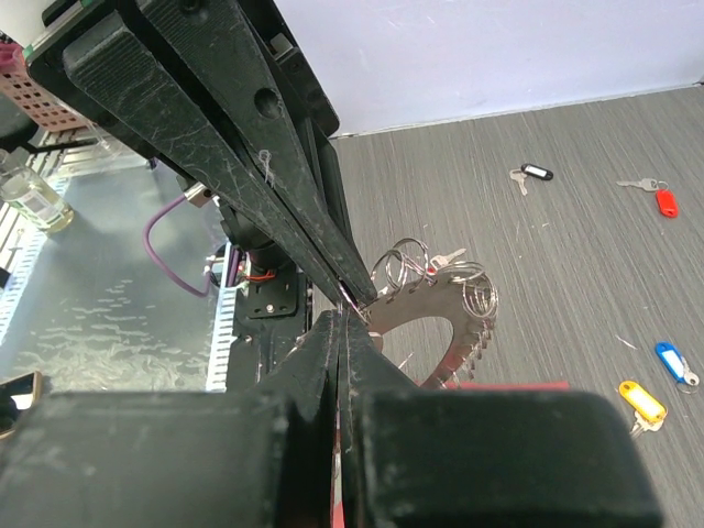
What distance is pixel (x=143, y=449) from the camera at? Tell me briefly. I'd say 0.032 meters.
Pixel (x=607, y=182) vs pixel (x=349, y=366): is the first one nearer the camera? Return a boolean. false
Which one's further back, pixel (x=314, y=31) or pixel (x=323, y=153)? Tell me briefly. Pixel (x=314, y=31) is farther.
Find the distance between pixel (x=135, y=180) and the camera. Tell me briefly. Around 0.789 meters.
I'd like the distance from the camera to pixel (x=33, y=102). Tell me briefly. 0.840 meters from the camera.
